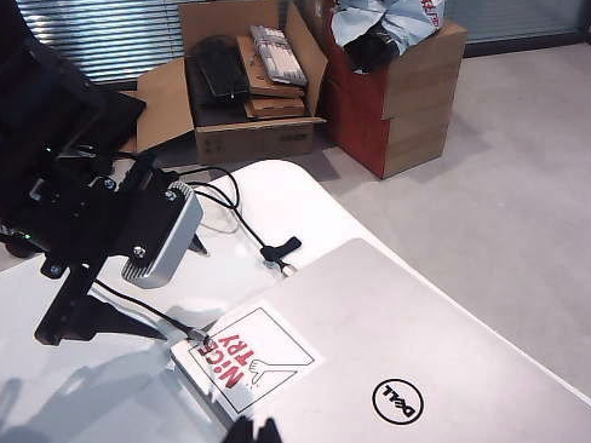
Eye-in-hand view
Quick one: depth of the spot at 460,103?
Answer: 2.301 m
What's the depth of the spot at 355,297 in this frame?
Answer: 0.518 m
Now find how far the spot at 439,73 is from the spot at 546,373.
Answer: 1.405 m
I need to know: is the spot at 369,317 over 0.4 m from the camera? Answer yes or no.
Answer: yes
How far from the camera would you say the spot at 114,29 is?
Answer: 2.135 m
Give the 3D distance separating the spot at 114,29 and the spot at 154,189.
Answer: 1.929 m
